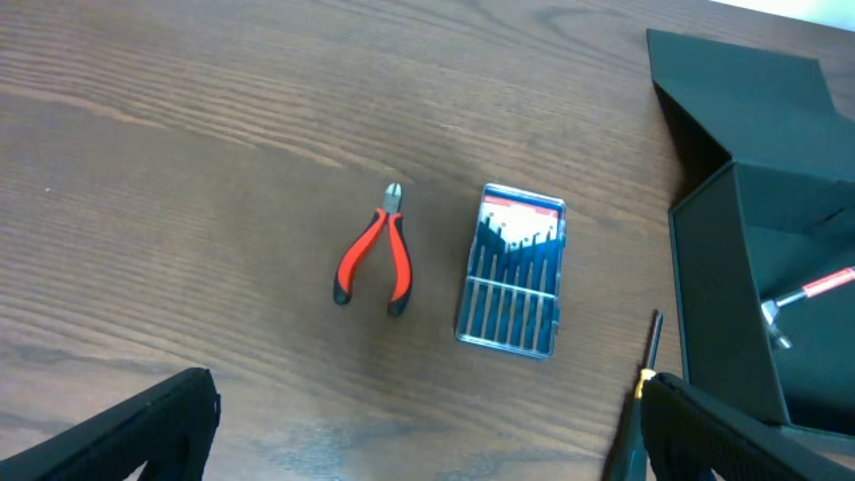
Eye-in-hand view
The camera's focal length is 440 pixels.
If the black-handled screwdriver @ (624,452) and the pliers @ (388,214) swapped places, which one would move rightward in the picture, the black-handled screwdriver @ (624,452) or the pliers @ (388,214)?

the pliers

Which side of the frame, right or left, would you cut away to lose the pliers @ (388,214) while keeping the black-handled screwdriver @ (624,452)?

left

